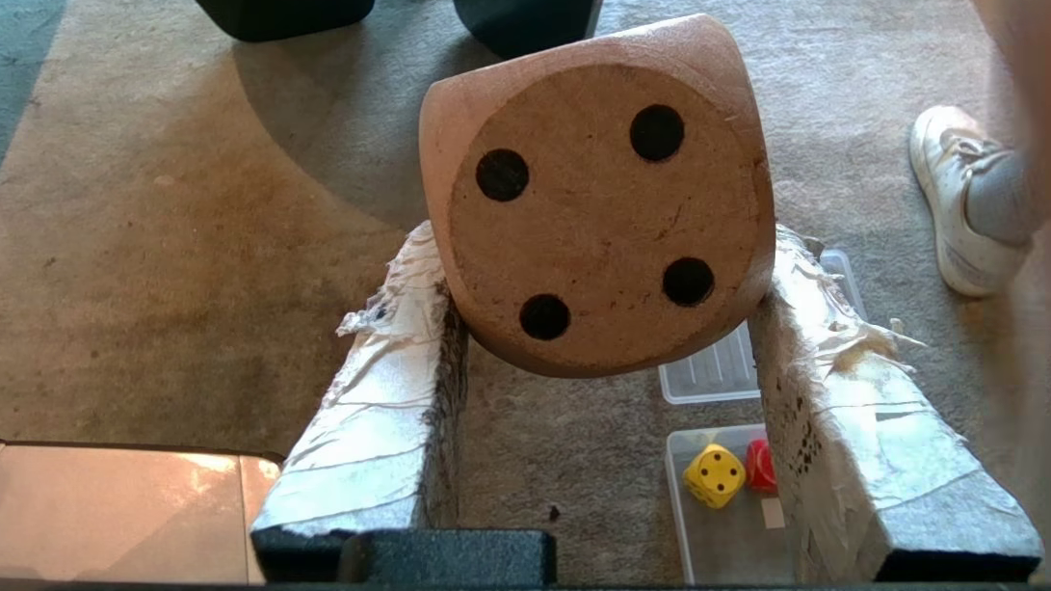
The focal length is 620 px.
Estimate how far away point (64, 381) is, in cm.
76.1
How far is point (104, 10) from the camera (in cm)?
103.7
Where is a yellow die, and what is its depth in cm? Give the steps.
Pixel: (715, 475)
Edges: (696, 499), (733, 454)
Size in the image = √((733 − 696)² + (499 − 454)²) = 58 px
Physical size ≈ 6.3 cm
Depth = focal length × physical size ÷ size in the image = 620 × 6.3 ÷ 58 = 67.3 cm
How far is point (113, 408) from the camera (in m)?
0.75
